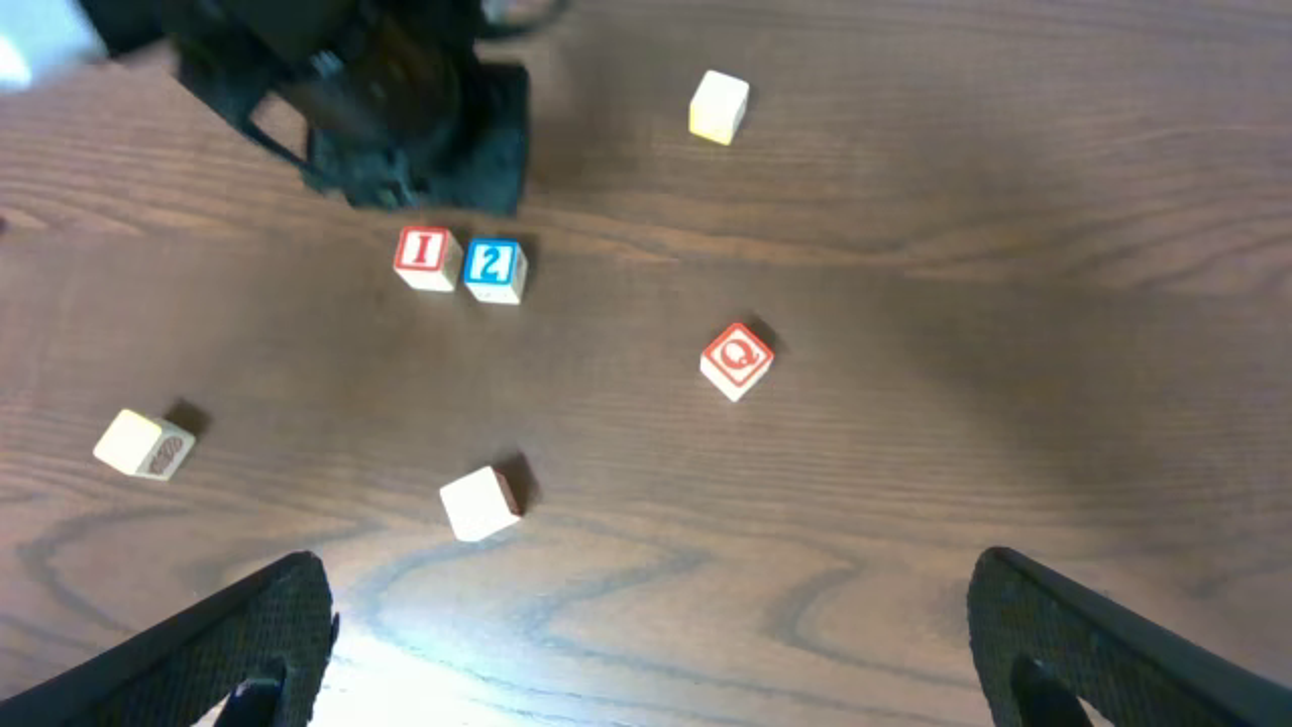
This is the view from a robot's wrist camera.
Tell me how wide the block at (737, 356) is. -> About 3.6 cm.
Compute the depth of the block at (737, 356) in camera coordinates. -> It's about 37.3 cm away.
